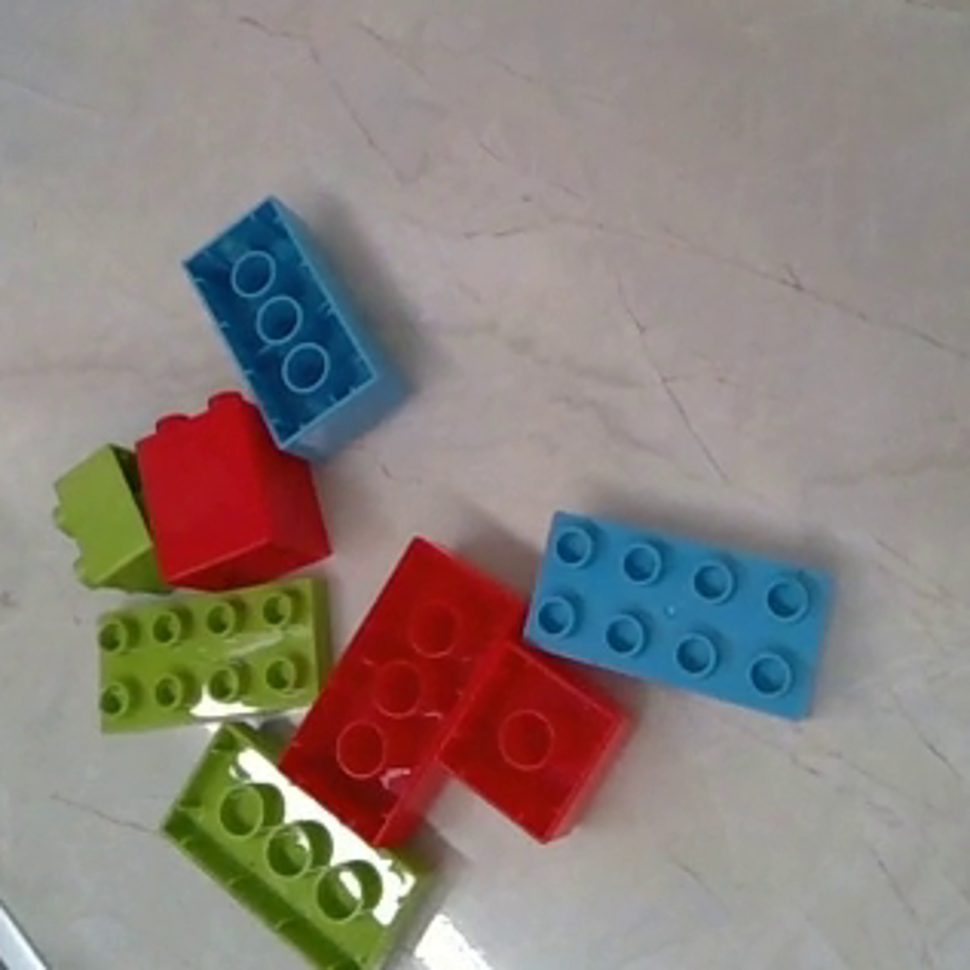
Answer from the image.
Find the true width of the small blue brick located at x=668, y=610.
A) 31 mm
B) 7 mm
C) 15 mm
A
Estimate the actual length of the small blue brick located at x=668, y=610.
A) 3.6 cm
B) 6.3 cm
B
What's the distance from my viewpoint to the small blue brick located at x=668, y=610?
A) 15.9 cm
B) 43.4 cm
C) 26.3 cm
C
